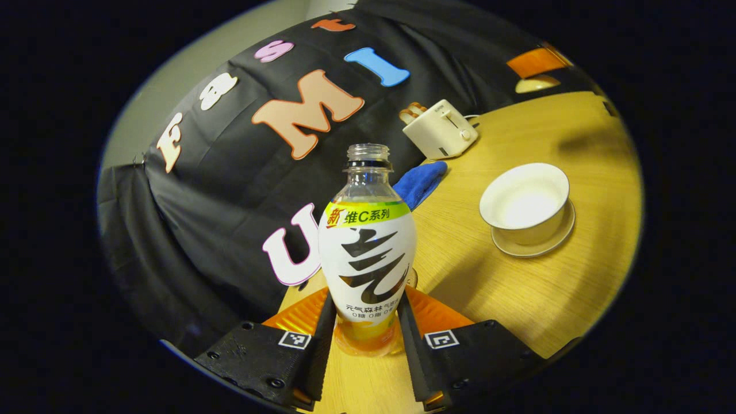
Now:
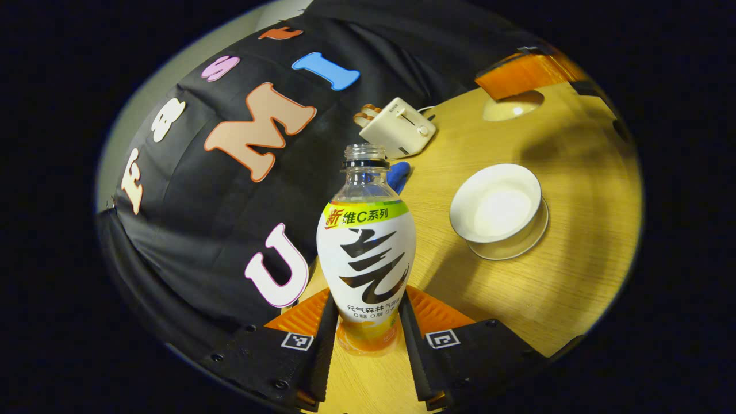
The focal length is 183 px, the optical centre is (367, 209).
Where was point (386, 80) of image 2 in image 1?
[435, 84]
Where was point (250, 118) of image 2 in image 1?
[300, 100]
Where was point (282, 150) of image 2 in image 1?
[326, 134]
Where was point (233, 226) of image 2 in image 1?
[262, 199]
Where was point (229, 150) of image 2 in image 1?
[275, 126]
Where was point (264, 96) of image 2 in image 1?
[316, 82]
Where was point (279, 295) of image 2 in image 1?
[291, 272]
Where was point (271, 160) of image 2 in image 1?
[314, 142]
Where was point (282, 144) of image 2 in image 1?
[327, 128]
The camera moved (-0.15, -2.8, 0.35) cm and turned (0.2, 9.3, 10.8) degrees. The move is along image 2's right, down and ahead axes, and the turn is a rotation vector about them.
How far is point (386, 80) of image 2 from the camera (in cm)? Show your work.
Same point in image 1: (435, 84)
Lens distortion: too large to triangulate
Estimated depth ≈ 58.4 cm
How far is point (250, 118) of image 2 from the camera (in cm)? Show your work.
Same point in image 1: (300, 100)
Lens distortion: too large to triangulate
Estimated depth ≈ 51.1 cm
